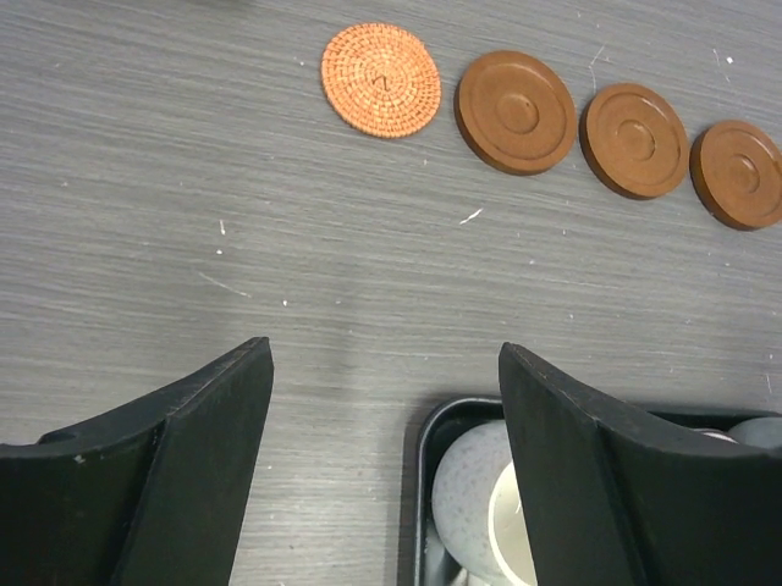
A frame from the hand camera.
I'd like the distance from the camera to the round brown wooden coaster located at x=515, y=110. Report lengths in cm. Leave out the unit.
39.9

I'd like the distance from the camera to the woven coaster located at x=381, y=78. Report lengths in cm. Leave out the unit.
37.2

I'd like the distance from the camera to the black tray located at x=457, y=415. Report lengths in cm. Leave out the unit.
33.5

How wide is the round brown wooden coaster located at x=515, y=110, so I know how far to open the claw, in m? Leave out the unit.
0.108

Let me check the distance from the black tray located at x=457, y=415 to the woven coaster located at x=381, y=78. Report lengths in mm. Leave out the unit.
262

